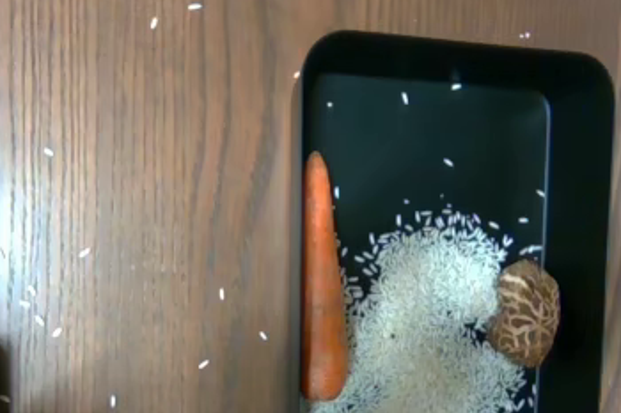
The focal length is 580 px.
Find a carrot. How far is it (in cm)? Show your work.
Position in the image: (325, 328)
Endpoints: (324, 399), (326, 169)
Size in pixels = √((326 − 324)² + (399 − 169)²) = 230 px
True size ≈ 12.5 cm
Distance from the camera = focal length × true size ÷ size in pixels = 580 × 12.5 ÷ 230 = 31.5 cm
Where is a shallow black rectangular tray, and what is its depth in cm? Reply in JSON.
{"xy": [518, 124], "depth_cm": 35.1}
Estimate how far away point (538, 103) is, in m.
0.352
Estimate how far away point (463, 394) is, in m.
0.357
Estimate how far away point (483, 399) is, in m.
0.360
